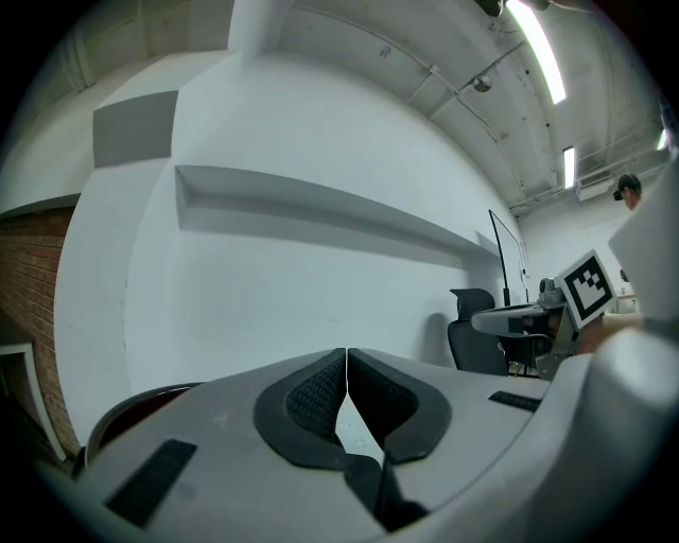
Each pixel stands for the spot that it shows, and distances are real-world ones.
the point at 251,243 to the point at 360,368 dist	21.8 inches
estimated depth of the point at 360,368	3.5 inches
the point at 251,243 observed depth	20.1 inches
depth of the point at 293,374	2.8 inches
the point at 430,145 depth beyond the point at 355,220	8.9 inches
the point at 430,145 to the point at 355,220 straight line	37.6 inches
the point at 397,144 camera distance	28.3 inches
